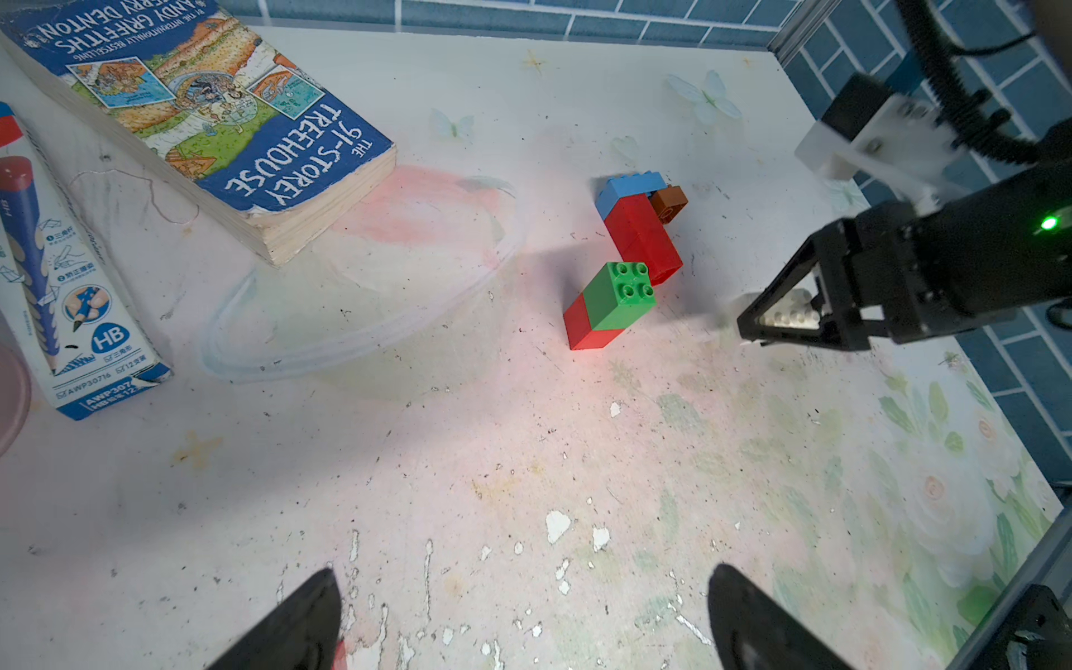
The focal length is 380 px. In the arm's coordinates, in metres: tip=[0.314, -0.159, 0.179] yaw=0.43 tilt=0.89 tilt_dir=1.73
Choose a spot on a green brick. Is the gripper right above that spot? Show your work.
Green brick: at (620, 294)
Where the gripper would land: (443, 539)
Gap right in the picture ≈ 0.098 m
Gap up in the picture ≈ 0.142 m
Picture right, in the arm's axes = (cos(yaw), sin(yaw)) = (cos(0.43), sin(0.43)) = (0.909, 0.417)
Picture up, in the arm's axes = (-sin(yaw), cos(yaw)) = (-0.417, 0.909)
Move = gap right * picture right + gap up * picture up = 0.098 * (0.909, 0.417) + 0.142 * (-0.417, 0.909) = (0.030, 0.170) m
Target = tip + move = (0.314, -0.159) + (0.030, 0.170) = (0.344, 0.011) m
Distance to move = sqrt(0.030^2 + 0.170^2) = 0.173 m
Lined up (within 0.02 m)? 0.173 >= 0.02, so no
